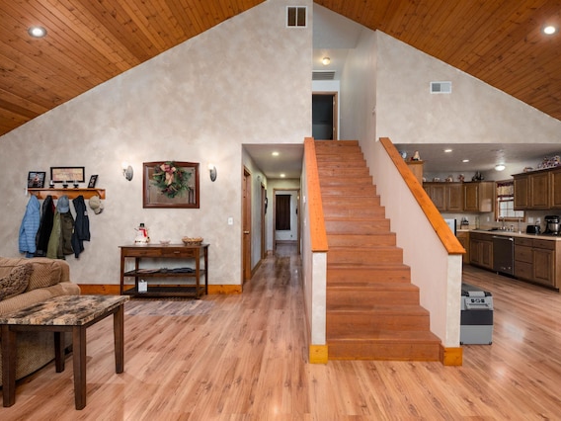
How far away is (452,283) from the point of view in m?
2.60

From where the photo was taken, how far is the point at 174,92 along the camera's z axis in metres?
5.03

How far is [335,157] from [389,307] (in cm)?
320

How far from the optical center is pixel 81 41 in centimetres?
397

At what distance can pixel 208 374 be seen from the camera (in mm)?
2545

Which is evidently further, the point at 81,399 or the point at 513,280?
the point at 513,280

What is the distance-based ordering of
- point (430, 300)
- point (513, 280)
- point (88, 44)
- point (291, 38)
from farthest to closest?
point (513, 280) → point (291, 38) → point (88, 44) → point (430, 300)

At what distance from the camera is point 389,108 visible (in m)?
4.74

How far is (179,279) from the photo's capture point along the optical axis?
513cm

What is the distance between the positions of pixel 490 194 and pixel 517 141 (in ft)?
10.5

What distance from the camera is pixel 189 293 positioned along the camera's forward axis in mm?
4722

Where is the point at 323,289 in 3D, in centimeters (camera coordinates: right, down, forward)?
(37, 67, 269)

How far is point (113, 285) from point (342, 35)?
619 cm

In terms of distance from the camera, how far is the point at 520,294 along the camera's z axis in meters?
4.86

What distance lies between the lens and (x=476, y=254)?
716 centimetres

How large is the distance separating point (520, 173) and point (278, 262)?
18.4 ft

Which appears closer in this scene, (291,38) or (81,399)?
(81,399)

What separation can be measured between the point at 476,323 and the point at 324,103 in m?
7.82

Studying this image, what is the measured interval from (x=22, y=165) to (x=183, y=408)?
5.02 metres

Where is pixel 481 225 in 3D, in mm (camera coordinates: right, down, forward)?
(5098, 387, 7823)

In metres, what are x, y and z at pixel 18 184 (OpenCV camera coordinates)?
(-4.15, -0.42, 5.14)

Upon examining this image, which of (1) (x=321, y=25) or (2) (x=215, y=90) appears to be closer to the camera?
(2) (x=215, y=90)

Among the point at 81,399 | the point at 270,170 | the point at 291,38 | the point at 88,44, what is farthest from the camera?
the point at 270,170
